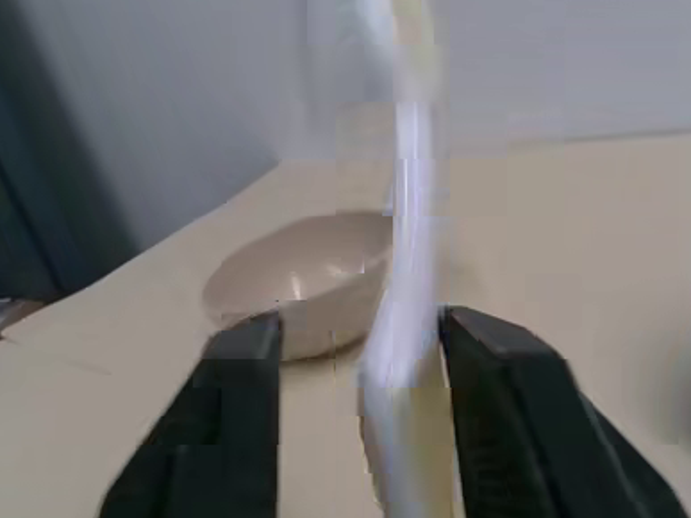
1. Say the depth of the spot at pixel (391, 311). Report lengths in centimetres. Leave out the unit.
9.4
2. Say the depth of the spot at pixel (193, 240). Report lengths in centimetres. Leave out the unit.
74.6
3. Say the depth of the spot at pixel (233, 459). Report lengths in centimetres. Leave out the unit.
6.4
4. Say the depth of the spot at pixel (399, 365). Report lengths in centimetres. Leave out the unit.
9.0
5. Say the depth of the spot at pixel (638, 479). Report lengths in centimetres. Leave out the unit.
6.3
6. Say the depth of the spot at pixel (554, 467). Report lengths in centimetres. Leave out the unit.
6.2
